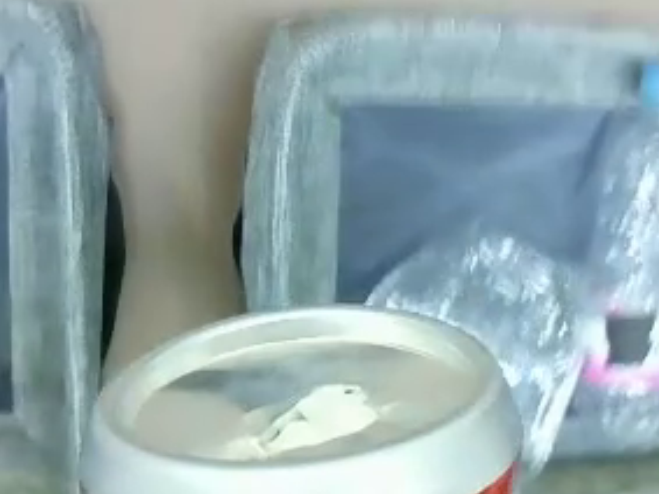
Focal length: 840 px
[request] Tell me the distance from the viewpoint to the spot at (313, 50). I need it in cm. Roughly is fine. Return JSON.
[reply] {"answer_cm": 26}
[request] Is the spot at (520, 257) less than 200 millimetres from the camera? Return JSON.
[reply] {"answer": false}
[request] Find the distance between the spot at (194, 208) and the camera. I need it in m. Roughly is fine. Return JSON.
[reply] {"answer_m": 0.36}
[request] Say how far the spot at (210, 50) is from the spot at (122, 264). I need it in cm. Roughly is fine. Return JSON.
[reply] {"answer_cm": 10}
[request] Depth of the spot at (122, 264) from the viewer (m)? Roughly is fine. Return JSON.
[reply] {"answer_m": 0.36}
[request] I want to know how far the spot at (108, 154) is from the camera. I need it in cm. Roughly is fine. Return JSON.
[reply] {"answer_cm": 33}
